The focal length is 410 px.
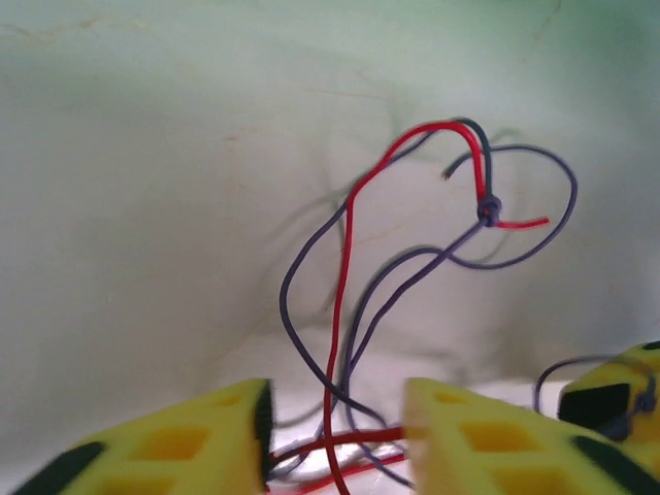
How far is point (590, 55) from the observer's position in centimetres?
16.7

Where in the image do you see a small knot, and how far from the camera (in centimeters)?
(488,211), 14.4 centimeters

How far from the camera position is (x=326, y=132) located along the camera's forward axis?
12.1 centimetres

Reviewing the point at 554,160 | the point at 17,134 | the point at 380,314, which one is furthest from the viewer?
the point at 554,160

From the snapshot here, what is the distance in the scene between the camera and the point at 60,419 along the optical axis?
0.316 feet

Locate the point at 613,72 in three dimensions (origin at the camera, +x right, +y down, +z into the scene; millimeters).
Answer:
(122, -75, 173)

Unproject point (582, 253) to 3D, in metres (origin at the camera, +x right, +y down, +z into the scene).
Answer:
(0.105, 0.003, 0.168)

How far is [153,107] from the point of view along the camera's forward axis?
10.3 cm

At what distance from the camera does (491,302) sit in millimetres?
149

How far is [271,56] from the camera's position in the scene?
114 millimetres

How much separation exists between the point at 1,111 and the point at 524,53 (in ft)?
0.54

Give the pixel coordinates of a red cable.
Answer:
(345, 258)

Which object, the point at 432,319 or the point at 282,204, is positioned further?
the point at 432,319

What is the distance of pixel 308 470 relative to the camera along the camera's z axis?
4.79 inches

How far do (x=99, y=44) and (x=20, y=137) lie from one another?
2.9 cm

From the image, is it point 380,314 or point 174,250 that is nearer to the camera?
point 174,250

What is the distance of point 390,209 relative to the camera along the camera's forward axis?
131 mm

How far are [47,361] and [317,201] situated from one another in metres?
0.08

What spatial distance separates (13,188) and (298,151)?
0.07 m
